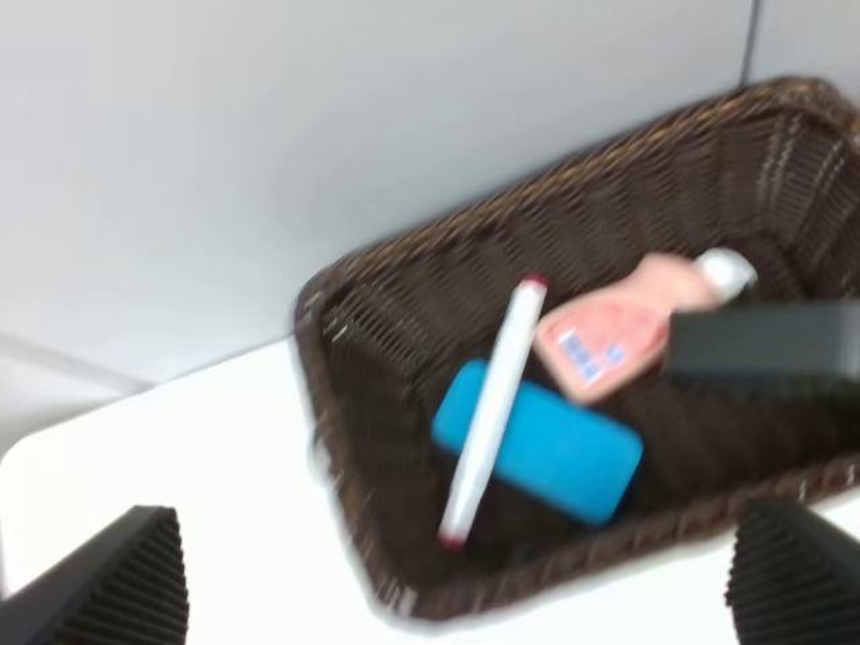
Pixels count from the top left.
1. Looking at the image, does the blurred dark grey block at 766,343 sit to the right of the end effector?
Yes.
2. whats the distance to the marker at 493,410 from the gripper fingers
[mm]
302
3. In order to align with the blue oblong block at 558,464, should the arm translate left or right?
right
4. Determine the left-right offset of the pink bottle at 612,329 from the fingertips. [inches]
right by 3.5
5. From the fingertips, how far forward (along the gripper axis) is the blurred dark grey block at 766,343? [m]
0.223
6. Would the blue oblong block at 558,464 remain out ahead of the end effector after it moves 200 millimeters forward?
Yes.
